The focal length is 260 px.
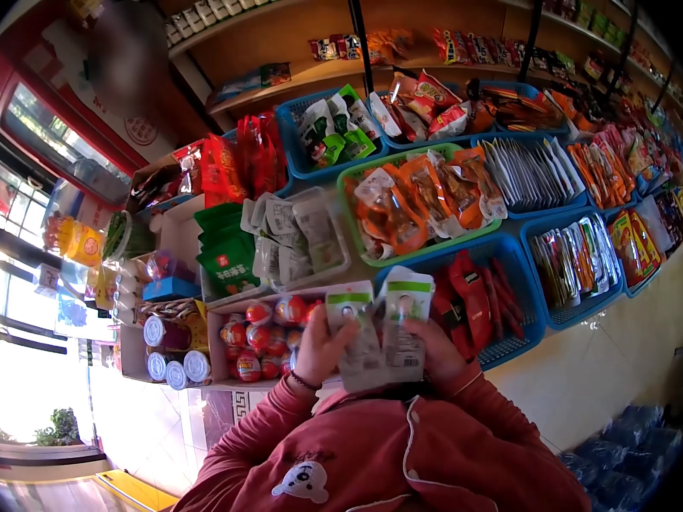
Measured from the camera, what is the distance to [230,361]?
52.9 centimetres

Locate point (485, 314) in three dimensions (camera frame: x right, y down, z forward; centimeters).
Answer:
(29.2, 11.6, 46.4)

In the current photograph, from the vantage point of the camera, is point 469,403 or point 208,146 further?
point 208,146

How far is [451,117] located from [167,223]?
0.84m

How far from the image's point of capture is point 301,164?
2.198 ft

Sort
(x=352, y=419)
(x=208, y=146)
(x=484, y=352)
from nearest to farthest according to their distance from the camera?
(x=352, y=419)
(x=484, y=352)
(x=208, y=146)

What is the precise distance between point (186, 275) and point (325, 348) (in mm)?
508

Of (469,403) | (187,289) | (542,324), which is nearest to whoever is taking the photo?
(469,403)

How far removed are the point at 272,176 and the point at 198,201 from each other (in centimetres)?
23.2

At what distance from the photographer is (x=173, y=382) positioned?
463 millimetres

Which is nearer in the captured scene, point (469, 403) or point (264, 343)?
point (469, 403)

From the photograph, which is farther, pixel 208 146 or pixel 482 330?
pixel 208 146

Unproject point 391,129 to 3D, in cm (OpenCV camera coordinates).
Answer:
(12.3, -30.4, 57.4)

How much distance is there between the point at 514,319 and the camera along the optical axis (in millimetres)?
460

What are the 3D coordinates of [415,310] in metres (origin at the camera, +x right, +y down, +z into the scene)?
(0.115, 0.084, 0.393)

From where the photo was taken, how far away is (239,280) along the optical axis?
0.55m

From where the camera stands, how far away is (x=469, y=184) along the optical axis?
1.728 ft

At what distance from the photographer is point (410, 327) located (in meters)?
0.38

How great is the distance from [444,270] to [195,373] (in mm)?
555

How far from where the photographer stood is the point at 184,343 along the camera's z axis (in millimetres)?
540

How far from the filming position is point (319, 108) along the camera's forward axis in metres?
0.68

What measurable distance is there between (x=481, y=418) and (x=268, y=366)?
0.42 meters

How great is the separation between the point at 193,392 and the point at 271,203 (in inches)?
60.09
